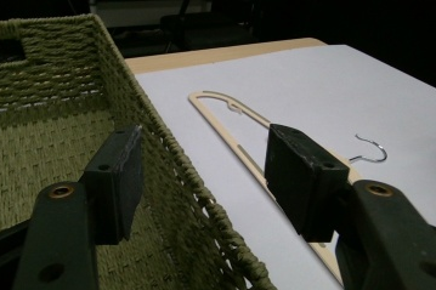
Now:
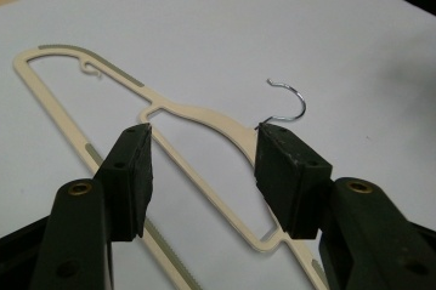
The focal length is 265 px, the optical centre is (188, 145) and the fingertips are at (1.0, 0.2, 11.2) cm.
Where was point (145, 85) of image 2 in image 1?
[270, 122]
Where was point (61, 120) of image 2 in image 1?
[220, 130]
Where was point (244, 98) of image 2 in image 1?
[339, 142]
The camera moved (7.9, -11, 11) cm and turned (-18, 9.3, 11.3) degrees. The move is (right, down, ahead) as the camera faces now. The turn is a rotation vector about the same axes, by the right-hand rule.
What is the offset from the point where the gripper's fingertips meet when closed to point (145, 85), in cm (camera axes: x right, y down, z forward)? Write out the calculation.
In image 1: (270, 122)
Lens distortion: small
Without the rotation = (270, 122) rotated by (18, -9.3, -11.3) degrees = (215, 23)
Parallax in x = 215 - 145 = 70 px
Pixels from centre = 215 - 188 = 27 px
Depth = (focal length * move right - pixels from centre * move ahead) / parallax = (265 * 7.9 - 27 * 11) / 70 = (2093.5 - 297) / 70 = 1796.5 / 70 = 25.7 cm
Right of the camera = (x - centre x) * depth / focal length = (145 - 188) * 25.7 / 265 = -4.2 cm
Down from the camera = (y - centre y) * depth / focal length = (85 - 145) * 25.7 / 265 = -5.8 cm
Offset = (right, down, depth) - fingertips = (-4.2, -5.8, 25.7) - (1.0, 0.2, 11.2) = (-5.2, -6.0, 14.5) cm
Is that point where the fingertips would close? no
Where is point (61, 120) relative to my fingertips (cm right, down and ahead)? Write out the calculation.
In image 1: (220, 130)
Lens distortion: small
Without the rotation = (220, 130) rotated by (18, -9.3, -11.3) degrees = (165, 41)
Parallax in x = 165 - 61 = 104 px
Pixels from centre = 165 - 188 = -23 px
Depth = (focal length * move right - pixels from centre * move ahead) / parallax = (265 * 7.9 - (-23) * 11) / 104 = (2093.5 - (-253)) / 104 = 2346.5 / 104 = 22.6 cm
Right of the camera = (x - centre x) * depth / focal length = (61 - 188) * 22.6 / 265 = -10.8 cm
Down from the camera = (y - centre y) * depth / focal length = (120 - 145) * 22.6 / 265 = -2.1 cm
Offset = (right, down, depth) - fingertips = (-10.8, -2.1, 22.6) - (1.0, 0.2, 11.2) = (-11.8, -2.3, 11.4) cm
Is that point where the fingertips would close? no
